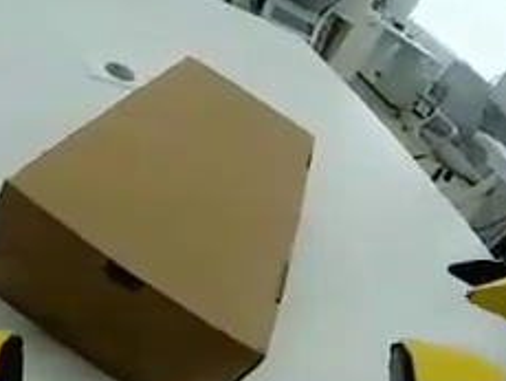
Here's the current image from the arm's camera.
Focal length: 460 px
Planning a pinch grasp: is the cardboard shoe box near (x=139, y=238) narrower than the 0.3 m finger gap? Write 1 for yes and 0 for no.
1
